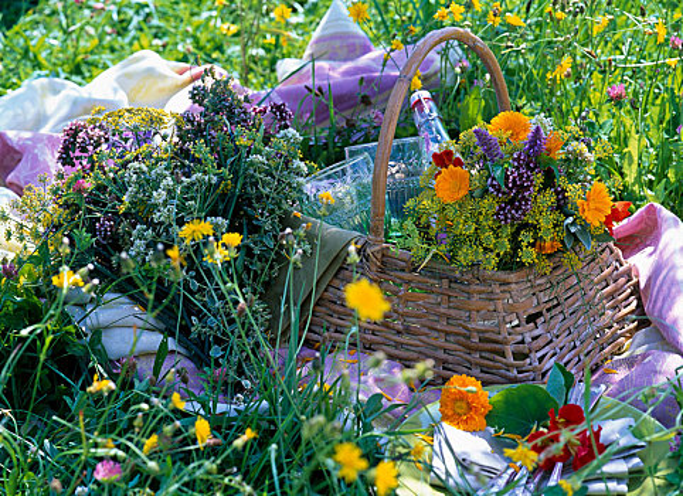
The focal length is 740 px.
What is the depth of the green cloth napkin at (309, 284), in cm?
163.9
